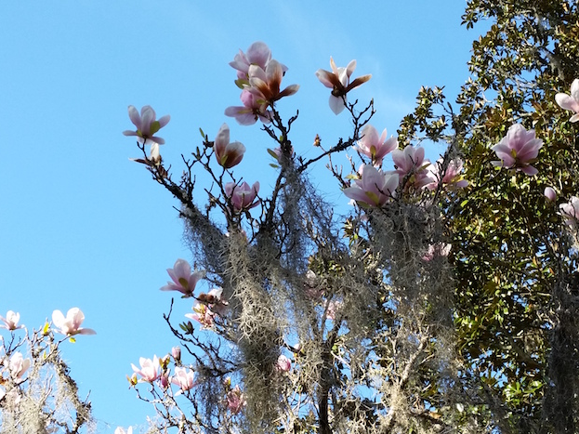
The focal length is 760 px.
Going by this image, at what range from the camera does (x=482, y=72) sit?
200 inches

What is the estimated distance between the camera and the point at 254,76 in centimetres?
210

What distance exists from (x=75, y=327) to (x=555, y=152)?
7.98 ft

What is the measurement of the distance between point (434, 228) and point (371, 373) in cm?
44

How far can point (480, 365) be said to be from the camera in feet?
12.5

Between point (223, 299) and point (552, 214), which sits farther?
point (552, 214)

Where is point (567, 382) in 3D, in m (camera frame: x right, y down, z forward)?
(0.86, 0.51, 2.28)

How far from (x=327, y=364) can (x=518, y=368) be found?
2.05m

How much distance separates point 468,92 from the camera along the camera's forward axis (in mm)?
5100

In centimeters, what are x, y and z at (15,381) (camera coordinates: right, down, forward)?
(-109, 65, 309)

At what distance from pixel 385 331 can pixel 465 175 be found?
1424mm

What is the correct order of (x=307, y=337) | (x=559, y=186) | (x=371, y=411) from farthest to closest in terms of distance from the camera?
1. (x=559, y=186)
2. (x=371, y=411)
3. (x=307, y=337)

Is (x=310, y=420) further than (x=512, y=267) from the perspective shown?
No

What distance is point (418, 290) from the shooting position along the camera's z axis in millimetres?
2033

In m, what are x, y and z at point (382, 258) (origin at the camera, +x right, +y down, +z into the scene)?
(0.26, 0.12, 2.09)

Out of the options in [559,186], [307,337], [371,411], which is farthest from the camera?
[559,186]

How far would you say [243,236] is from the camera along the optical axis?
2168 mm

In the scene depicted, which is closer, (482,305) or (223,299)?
(223,299)

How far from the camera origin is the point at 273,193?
7.25 ft

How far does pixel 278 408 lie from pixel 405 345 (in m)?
0.39

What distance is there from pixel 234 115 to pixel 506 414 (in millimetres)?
1269

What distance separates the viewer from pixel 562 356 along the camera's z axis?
2.31 m

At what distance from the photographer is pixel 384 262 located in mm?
2097
